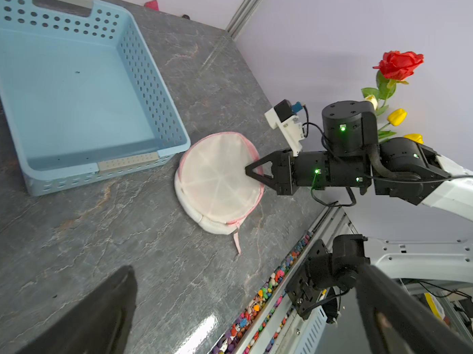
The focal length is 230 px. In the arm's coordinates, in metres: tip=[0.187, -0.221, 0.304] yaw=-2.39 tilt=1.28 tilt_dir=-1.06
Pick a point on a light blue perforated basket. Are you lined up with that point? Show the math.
Light blue perforated basket: at (95, 123)
Where the gripper would land if lowered straight down: (91, 333)
Offset right in the image ≈ -0.099 m
Offset up in the image ≈ 0.256 m
Image right, in the arm's axes = (cos(yaw), sin(yaw)) = (cos(-2.39), sin(-2.39)) = (-0.731, -0.683)
Image up, in the arm's axes = (-sin(yaw), cos(yaw)) = (0.683, -0.731)
Move = offset right · image right + offset up · image up = -0.099 · (-0.731, -0.683) + 0.256 · (0.683, -0.731) = (0.247, -0.120) m
New position = tip + move = (0.187, -0.221) + (0.247, -0.120) = (0.434, -0.341) m
Distance to move = √(0.247² + (-0.120)²) = 0.275 m
Lined up (within 0.02 m)? 0.275 ≥ 0.02, so no
